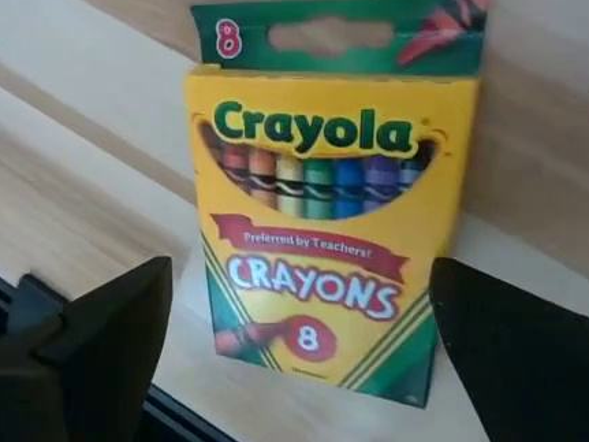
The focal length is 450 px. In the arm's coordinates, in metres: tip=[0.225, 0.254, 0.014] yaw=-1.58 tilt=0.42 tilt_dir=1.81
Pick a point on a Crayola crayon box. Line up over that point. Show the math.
Crayola crayon box: pixel (331, 133)
Spot straight below the gripper: (320, 246)
Error right in the image ~ 0.001 m
Error up in the image ~ 0.032 m
Image right, in the arm's axes = (cos(yaw), sin(yaw)) = (cos(-1.58), sin(-1.58)) = (-0.009, -1.000)
Image up, in the arm's axes = (-sin(yaw), cos(yaw)) = (1.000, -0.009)
Move = error right * image right + error up * image up = 0.001 * (-0.009, -1.000) + 0.032 * (1.000, -0.009) = (0.032, -0.001) m
Goal = tip + move = (0.225, 0.254) + (0.032, -0.001) = (0.257, 0.253) m
Distance to move = sqrt(0.032**2 + (-0.001)**2) = 0.032 m
Lined up already (within 0.02 m)? 0.032 >= 0.02, so no
